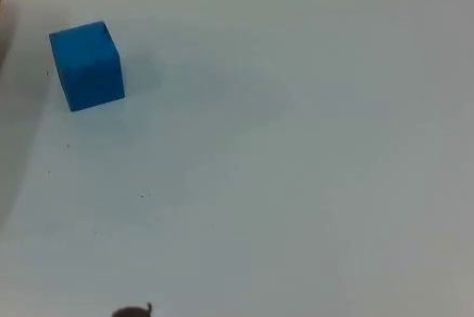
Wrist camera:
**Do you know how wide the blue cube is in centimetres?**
The true width of the blue cube is 5.2 cm.

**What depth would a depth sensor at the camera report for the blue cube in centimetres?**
Seen from the camera, the blue cube lies at a depth of 53.5 cm.

